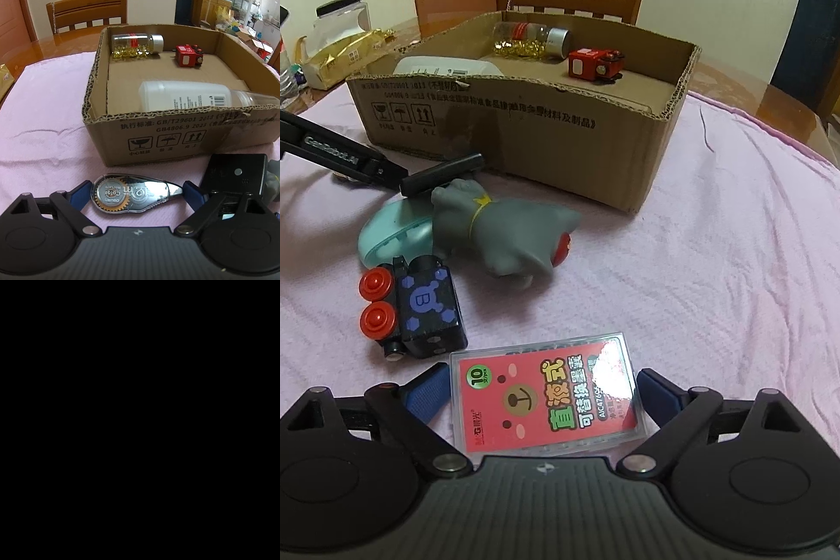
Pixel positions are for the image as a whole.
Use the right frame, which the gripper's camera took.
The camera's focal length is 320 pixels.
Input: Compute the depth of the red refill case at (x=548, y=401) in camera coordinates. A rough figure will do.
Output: I'd say 13 centimeters.
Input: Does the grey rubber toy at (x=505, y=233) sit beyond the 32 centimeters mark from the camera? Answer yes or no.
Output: no
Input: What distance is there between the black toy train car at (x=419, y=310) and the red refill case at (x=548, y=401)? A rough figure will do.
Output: It's about 7 centimeters.
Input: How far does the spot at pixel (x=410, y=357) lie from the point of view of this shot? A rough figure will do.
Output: I'd estimate 15 centimeters.
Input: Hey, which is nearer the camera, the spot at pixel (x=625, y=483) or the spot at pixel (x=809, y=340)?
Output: I'd say the spot at pixel (x=625, y=483).
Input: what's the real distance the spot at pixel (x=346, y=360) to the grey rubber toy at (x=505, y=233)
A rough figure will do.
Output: ~11 centimeters
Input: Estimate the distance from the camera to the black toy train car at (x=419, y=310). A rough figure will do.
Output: Looks like 14 centimeters.
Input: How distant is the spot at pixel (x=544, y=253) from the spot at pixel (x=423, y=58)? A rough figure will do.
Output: It comes to 19 centimeters.
